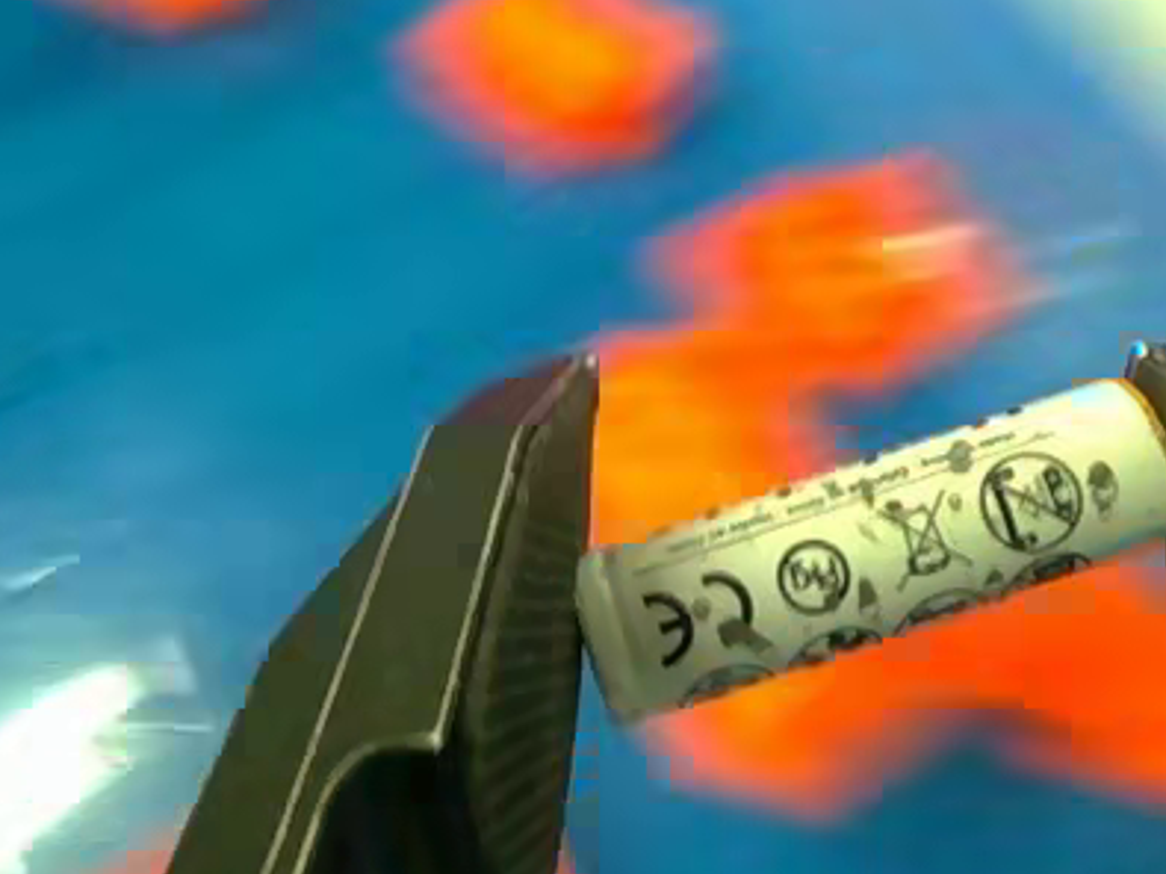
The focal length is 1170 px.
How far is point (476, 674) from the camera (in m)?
0.063
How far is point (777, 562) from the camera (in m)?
0.087
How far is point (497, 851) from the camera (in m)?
0.065
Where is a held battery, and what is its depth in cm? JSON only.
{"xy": [881, 541], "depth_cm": 8.8}
